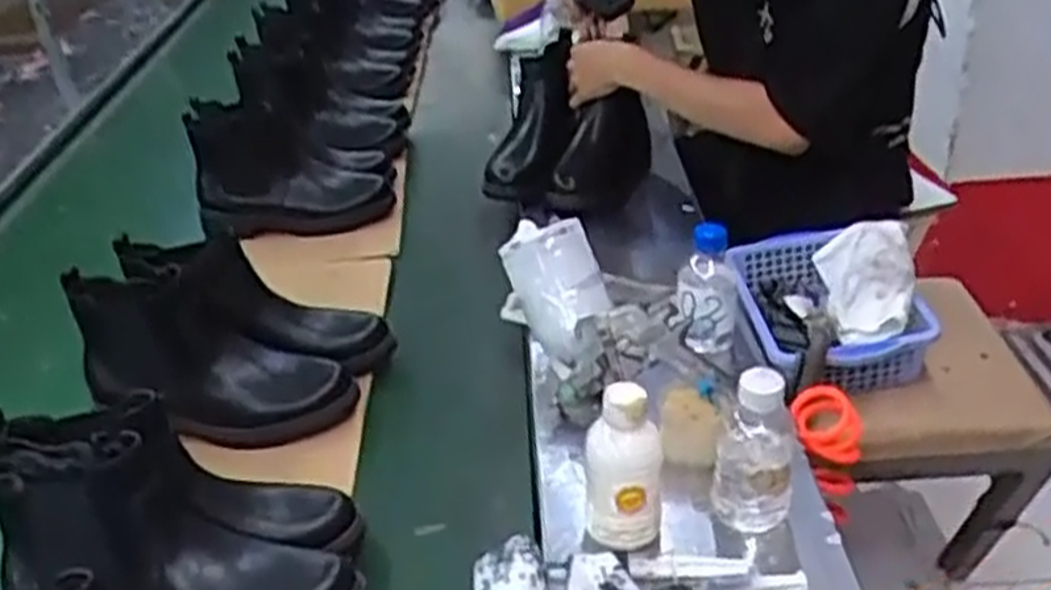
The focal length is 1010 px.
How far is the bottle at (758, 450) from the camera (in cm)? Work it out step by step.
Endpoints: (762, 366), (746, 533)
True size: about 12.8 cm
Size in pixels = sqrt((762 - 746)^2 + (533 - 366)^2) = 168 px
Depth = focal length * true size / size in pixels = 1010 * 12.8 / 168 = 77.0 cm
